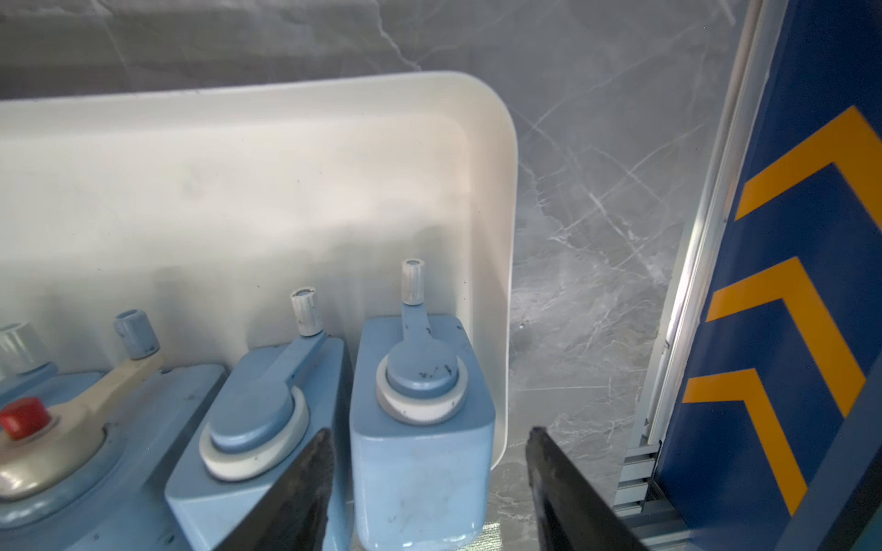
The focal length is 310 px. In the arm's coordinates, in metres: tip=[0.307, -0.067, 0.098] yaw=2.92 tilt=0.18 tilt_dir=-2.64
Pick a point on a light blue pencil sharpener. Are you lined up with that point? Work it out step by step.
Light blue pencil sharpener: at (90, 454)
Going straight down, the gripper lands at: (429, 416)
Error right in the picture ≈ -0.119 m
Error up in the picture ≈ -0.015 m
Picture right, in the arm's axes = (cos(yaw), sin(yaw)) = (cos(2.92), sin(2.92)) = (-0.976, 0.220)
Picture up, in the arm's axes = (-sin(yaw), cos(yaw)) = (-0.220, -0.976)
Move = error right × picture right + error up × picture up = -0.119 × (-0.976, 0.220) + (-0.015) × (-0.220, -0.976) = (0.119, -0.012) m
Goal = tip + move = (0.307, -0.067) + (0.119, -0.012) = (0.426, -0.079) m
Length of the move = √(0.119² + (-0.012)²) = 0.120 m
Lined up (within 0.02 m)? 0.120 ≥ 0.02, so no
